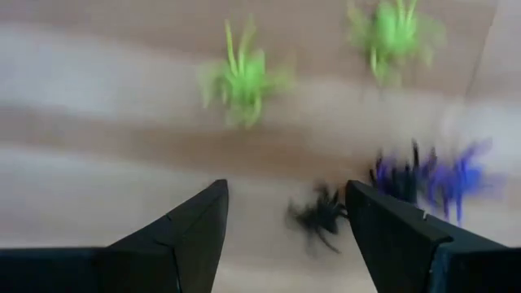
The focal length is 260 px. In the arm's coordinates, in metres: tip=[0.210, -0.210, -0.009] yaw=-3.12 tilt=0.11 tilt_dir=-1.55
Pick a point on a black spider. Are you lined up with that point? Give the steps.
Black spider: at (317, 215)
Where the gripper would land: (290, 190)
Error right in the image ≈ 0.013 m
Error up in the image ≈ -0.012 m
Image right, in the arm's axes = (cos(yaw), sin(yaw)) = (cos(-3.12), sin(-3.12)) = (-1.000, -0.022)
Image up, in the arm's axes = (-sin(yaw), cos(yaw)) = (0.022, -1.000)
Move = error right × image right + error up × image up = 0.013 × (-1.000, -0.022) + (-0.012) × (0.022, -1.000) = (-0.013, 0.012) m
Target = tip + move = (0.210, -0.210) + (-0.013, 0.012) = (0.197, -0.198) m
Length of the move = √((-0.013)² + 0.012²) = 0.018 m
Lined up (within 0.02 m)? 0.018 < 0.02, so yes
